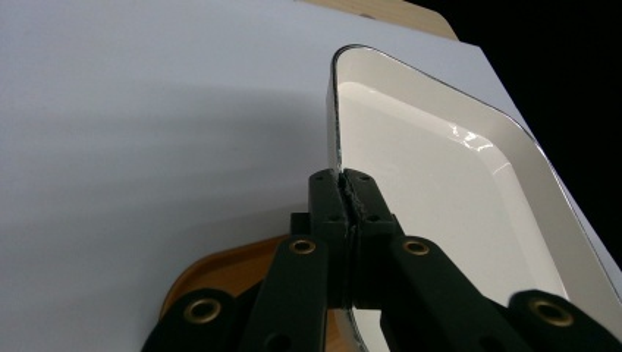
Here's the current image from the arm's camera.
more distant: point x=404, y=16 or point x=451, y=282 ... Point x=404, y=16
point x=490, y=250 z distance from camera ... 19.5 cm
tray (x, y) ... x=228, y=267
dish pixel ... x=456, y=182
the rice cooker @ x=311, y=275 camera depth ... Rice cooker not found
